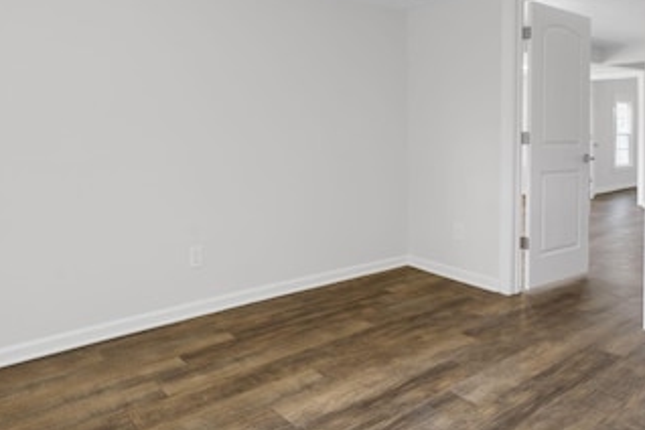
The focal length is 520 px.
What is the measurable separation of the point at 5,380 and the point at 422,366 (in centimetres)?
207

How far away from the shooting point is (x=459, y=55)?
13.1ft

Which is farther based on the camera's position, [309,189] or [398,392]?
[309,189]

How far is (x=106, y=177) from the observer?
10.1ft

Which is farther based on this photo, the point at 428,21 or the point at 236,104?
the point at 428,21

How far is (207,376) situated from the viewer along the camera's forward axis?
277 cm

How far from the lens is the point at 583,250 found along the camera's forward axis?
14.3 ft

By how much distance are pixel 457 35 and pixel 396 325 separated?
7.46 feet

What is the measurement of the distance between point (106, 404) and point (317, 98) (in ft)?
7.92

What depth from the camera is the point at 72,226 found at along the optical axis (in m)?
3.00

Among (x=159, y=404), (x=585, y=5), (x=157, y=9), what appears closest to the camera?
(x=159, y=404)

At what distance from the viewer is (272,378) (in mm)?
2745

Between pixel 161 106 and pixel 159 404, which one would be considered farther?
pixel 161 106

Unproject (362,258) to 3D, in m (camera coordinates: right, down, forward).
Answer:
(0.33, 0.32, 4.42)

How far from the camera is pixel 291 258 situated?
4000 mm

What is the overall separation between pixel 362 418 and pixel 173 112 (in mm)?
2062

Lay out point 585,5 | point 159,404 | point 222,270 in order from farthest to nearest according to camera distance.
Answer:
point 585,5
point 222,270
point 159,404

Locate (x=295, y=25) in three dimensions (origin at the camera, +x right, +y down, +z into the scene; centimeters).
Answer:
(-20, -142, 372)

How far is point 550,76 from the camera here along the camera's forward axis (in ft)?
12.5

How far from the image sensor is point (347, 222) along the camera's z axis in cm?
429

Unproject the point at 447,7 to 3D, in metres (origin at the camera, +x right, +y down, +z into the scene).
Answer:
(1.02, -1.71, 4.02)

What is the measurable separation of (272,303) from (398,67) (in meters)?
2.21

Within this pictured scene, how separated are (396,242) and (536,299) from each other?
4.08ft
